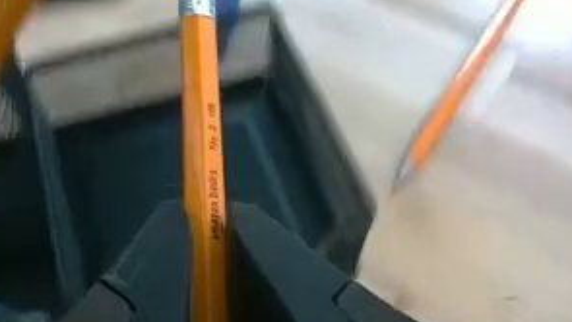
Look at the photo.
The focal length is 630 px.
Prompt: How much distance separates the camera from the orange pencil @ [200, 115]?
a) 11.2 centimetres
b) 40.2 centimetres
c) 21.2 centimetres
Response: a

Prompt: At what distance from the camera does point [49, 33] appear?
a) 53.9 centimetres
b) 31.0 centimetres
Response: b

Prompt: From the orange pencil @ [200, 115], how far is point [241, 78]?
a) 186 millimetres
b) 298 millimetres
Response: a

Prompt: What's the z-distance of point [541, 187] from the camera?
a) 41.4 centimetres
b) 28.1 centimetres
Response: b

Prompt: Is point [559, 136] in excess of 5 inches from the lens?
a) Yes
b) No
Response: a

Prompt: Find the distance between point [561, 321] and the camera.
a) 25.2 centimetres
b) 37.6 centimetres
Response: a

